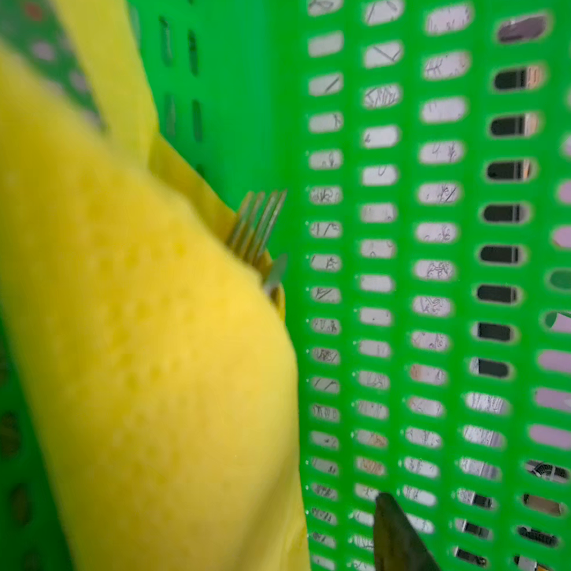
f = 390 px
(1) In the gripper's frame, what is the left/right and up/down move toward the green basket @ (x=556, y=148)?
[A] left by 2 inches, then up by 3 inches [B] right by 2 inches, then down by 3 inches [C] right by 2 inches, then up by 3 inches [D] left by 2 inches, then down by 3 inches
Solution: C
(2) Tell me how far into the scene the green basket @ (x=556, y=148) sits, measured from the camera.
[A] 6 inches [B] 12 inches [C] 3 inches [D] 1 inch
Solution: C
